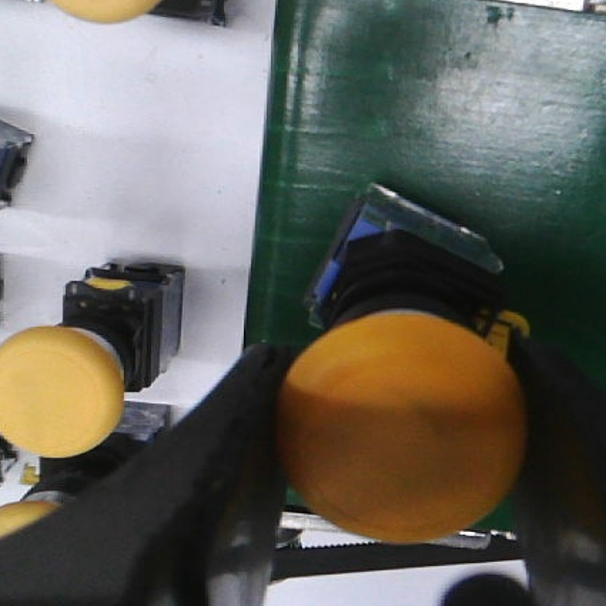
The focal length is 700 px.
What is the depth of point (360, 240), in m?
0.161
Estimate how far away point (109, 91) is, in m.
0.251
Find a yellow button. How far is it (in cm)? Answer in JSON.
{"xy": [54, 385], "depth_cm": 19.8}
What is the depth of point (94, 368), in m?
0.197
